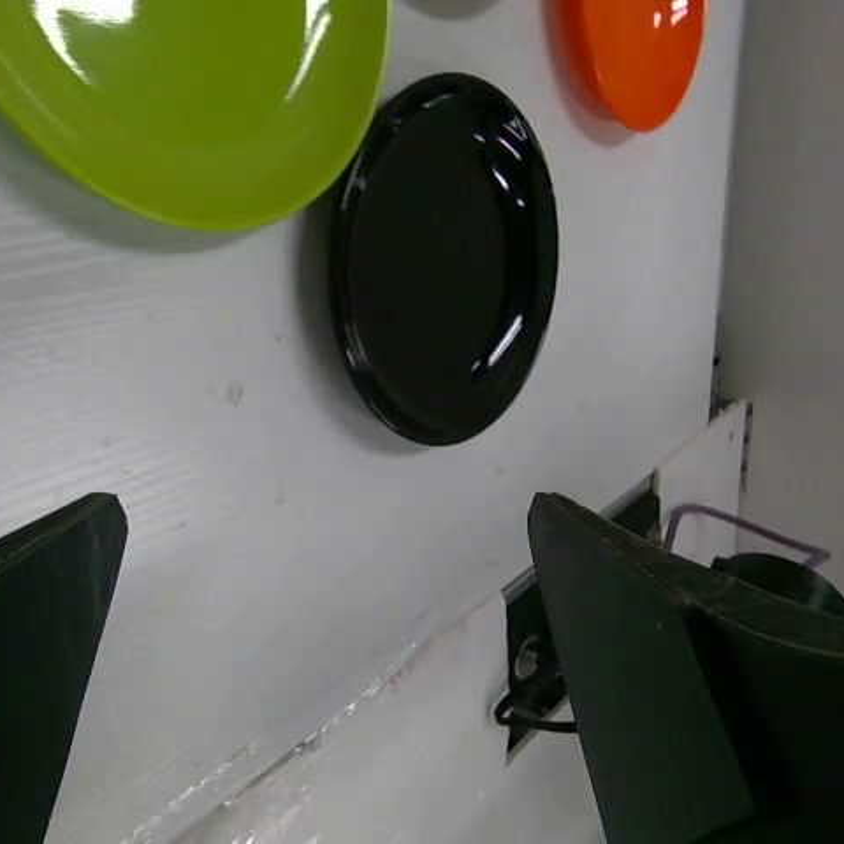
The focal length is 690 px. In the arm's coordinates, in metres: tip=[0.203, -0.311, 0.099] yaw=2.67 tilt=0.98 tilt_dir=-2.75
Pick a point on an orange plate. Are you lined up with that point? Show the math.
Orange plate: at (635, 48)
Where the gripper would land if lowered vertically: (130, 443)
Error right in the picture ≈ 0.300 m
Error up in the picture ≈ 0.175 m
Picture right, in the arm's axes = (cos(yaw), sin(yaw)) = (cos(2.67), sin(2.67)) = (-0.891, 0.454)
Picture up, in the arm's axes = (-sin(yaw), cos(yaw)) = (-0.454, -0.891)
Move = error right · picture right + error up · picture up = 0.300 · (-0.891, 0.454) + 0.175 · (-0.454, -0.891) = (-0.347, -0.020) m
Goal = tip + move = (0.203, -0.311) + (-0.347, -0.020) = (-0.144, -0.331) m
Distance to move = √((-0.347)² + (-0.020)²) = 0.348 m
Lined up (within 0.02 m)? 0.348 ≥ 0.02, so no
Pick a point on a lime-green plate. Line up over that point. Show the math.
Lime-green plate: at (206, 113)
Where the gripper would land if lowered vertically: (130, 443)
Error right in the picture ≈ 0.027 m
Error up in the picture ≈ 0.098 m
Picture right, in the arm's axes = (cos(yaw), sin(yaw)) = (cos(2.67), sin(2.67)) = (-0.891, 0.454)
Picture up, in the arm's axes = (-sin(yaw), cos(yaw)) = (-0.454, -0.891)
Move = error right · picture right + error up · picture up = 0.027 · (-0.891, 0.454) + 0.098 · (-0.454, -0.891) = (-0.069, -0.075) m
Goal = tip + move = (0.203, -0.311) + (-0.069, -0.075) = (0.134, -0.386) m
Distance to move = √((-0.069)² + (-0.075)²) = 0.102 m
Lined up before the move (within 0.02 m)? 0.102 ≥ 0.02, so no
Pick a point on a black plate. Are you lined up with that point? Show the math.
Black plate: at (443, 241)
Where the gripper would land if lowered vertically: (130, 443)
Error right in the picture ≈ 0.144 m
Error up in the picture ≈ 0.066 m
Picture right, in the arm's axes = (cos(yaw), sin(yaw)) = (cos(2.67), sin(2.67)) = (-0.891, 0.454)
Picture up, in the arm's axes = (-sin(yaw), cos(yaw)) = (-0.454, -0.891)
Move = error right · picture right + error up · picture up = 0.144 · (-0.891, 0.454) + 0.066 · (-0.454, -0.891) = (-0.158, 0.007) m
Goal = tip + move = (0.203, -0.311) + (-0.158, 0.007) = (0.045, -0.304) m
Distance to move = √((-0.158)² + 0.007²) = 0.158 m
Lined up (within 0.02 m)? 0.158 ≥ 0.02, so no
